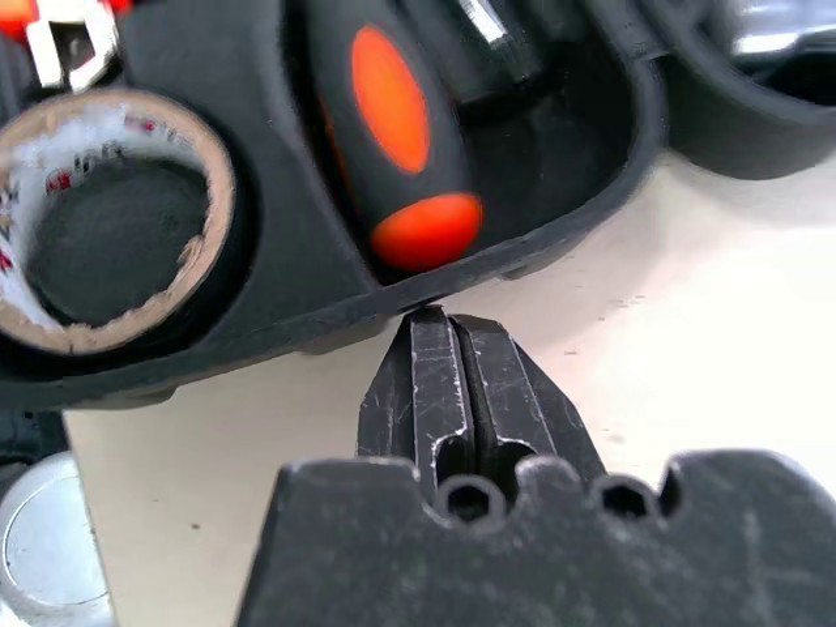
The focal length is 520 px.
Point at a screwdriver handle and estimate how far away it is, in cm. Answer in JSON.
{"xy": [389, 116], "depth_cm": 9.7}
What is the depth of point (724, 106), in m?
0.106
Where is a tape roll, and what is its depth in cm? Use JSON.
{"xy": [68, 136], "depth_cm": 10.5}
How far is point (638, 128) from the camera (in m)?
0.096
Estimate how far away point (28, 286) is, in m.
0.102
